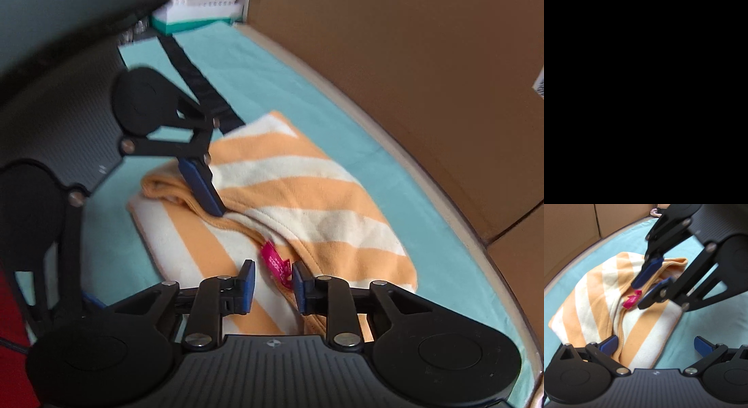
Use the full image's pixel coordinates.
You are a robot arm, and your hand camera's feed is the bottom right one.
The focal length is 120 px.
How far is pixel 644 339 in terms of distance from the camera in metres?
0.150

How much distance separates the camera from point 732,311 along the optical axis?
0.187m

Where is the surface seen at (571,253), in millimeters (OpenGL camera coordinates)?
(-237, 163, -282)

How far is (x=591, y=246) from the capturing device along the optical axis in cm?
32.2

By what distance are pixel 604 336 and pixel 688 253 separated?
281mm

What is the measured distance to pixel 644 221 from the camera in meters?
0.419

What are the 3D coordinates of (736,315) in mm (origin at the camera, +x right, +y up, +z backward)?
(180, -17, -182)

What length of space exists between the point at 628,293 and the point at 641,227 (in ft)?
1.105

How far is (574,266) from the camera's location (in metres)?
0.272

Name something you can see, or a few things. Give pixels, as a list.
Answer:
- striped shirt (594, 304)

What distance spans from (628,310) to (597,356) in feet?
0.356

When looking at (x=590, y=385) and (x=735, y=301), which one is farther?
(x=735, y=301)

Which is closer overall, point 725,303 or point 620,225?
point 725,303

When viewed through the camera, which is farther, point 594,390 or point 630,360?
point 630,360

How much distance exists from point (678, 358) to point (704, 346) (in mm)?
59

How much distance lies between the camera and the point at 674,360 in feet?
0.498

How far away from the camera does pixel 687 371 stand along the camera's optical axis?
0.190 ft

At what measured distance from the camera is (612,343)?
12.6 centimetres
